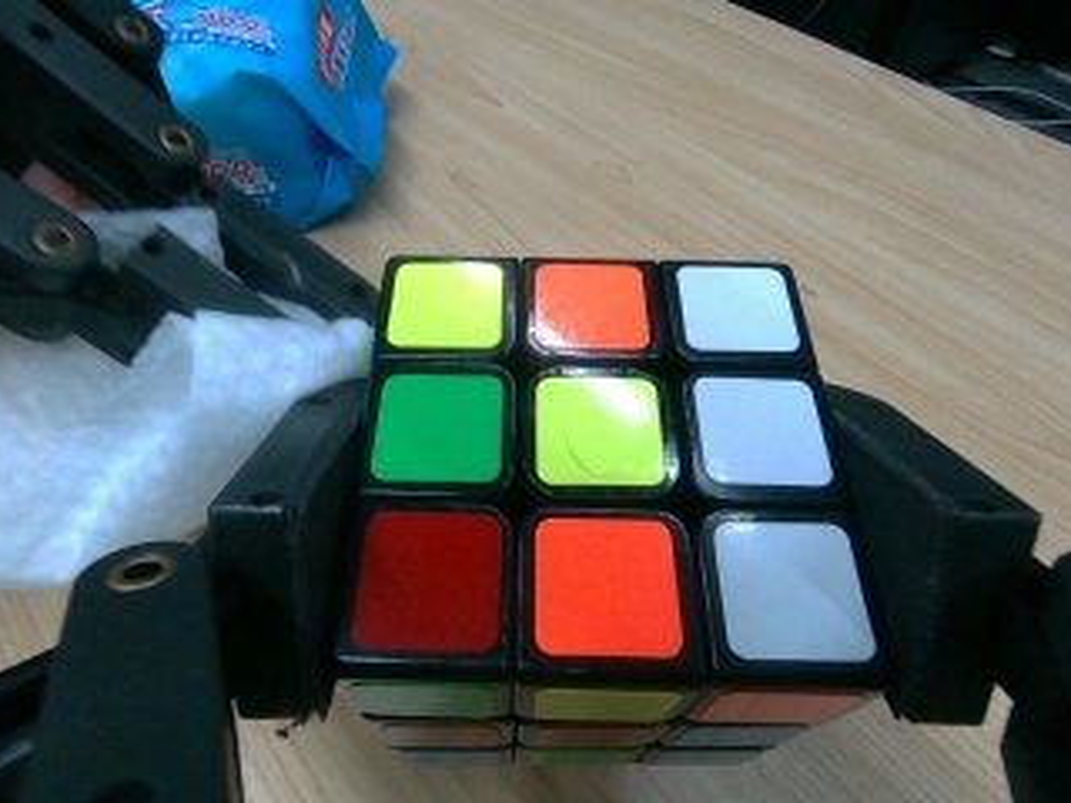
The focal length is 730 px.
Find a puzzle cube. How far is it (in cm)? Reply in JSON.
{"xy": [590, 443], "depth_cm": 8.7}
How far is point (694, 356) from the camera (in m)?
0.093
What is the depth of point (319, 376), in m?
0.104
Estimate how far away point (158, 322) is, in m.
0.102
